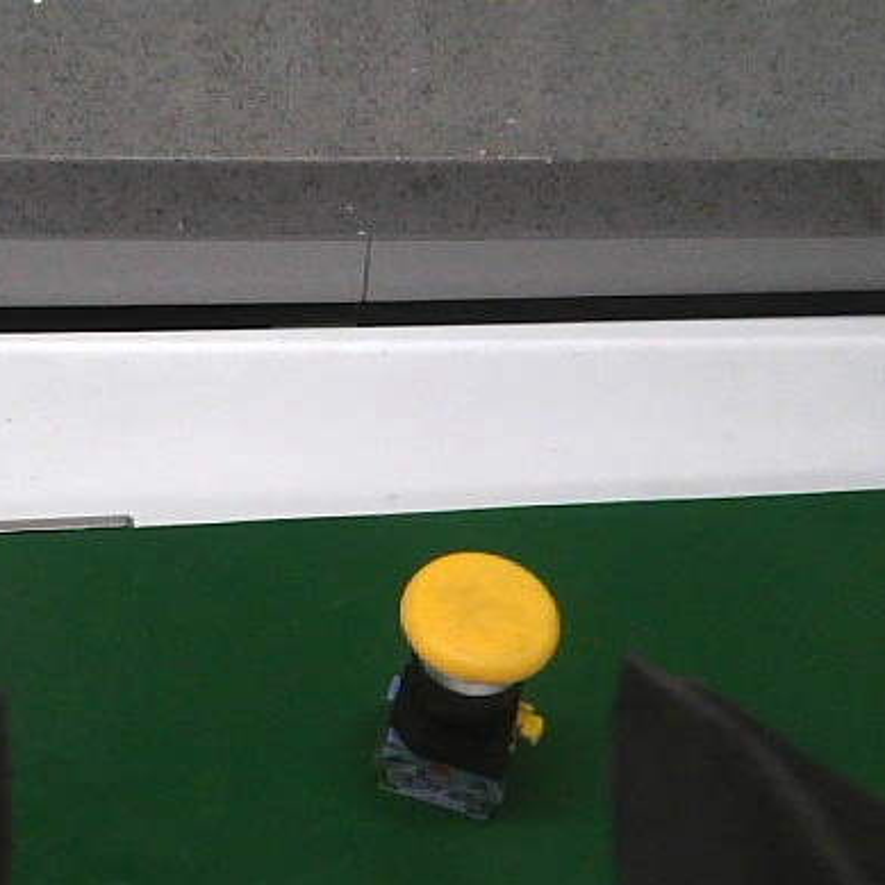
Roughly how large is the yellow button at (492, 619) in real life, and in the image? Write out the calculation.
Actual size ≈ 3.8 cm
Opposite edges: (401, 606), (561, 629)
Size in pixels = √((561 − 401)² + (629 − 606)²) = 162 px
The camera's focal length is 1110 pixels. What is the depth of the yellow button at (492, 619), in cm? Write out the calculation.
Depth = focal length × actual size / size in pixels = 1110 × 3.8 / 162 = 26.0 cm
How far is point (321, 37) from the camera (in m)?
0.567
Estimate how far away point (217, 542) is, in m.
0.376
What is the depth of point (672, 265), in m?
0.557
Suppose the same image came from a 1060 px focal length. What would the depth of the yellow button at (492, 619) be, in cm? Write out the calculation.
Depth = focal length × actual size / size in pixels = 1060 × 3.8 / 162 = 24.9 cm
